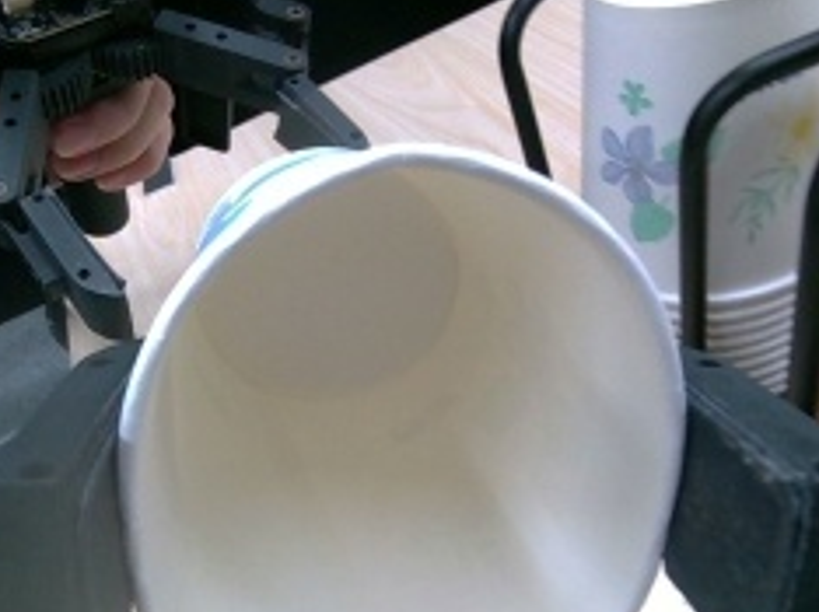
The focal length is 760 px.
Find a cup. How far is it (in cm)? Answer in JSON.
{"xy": [400, 456], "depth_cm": 13.1}
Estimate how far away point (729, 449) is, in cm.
7.6
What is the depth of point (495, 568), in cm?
10.1
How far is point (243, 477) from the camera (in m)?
0.115
